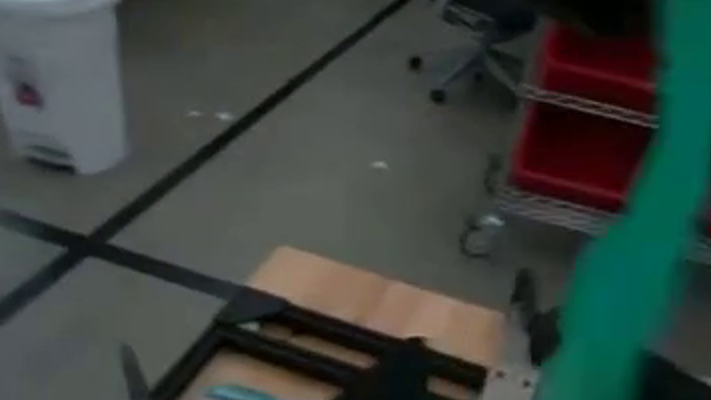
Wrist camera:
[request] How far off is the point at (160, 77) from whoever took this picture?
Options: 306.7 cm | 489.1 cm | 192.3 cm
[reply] 306.7 cm
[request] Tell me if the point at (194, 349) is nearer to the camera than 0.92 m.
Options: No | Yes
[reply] Yes
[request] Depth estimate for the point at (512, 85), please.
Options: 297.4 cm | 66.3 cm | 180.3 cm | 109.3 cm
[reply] 297.4 cm
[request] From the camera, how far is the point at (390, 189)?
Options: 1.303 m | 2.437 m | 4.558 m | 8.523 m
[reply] 2.437 m
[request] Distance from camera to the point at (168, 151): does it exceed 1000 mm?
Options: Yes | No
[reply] Yes
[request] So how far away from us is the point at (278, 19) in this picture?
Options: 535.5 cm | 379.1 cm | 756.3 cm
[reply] 379.1 cm
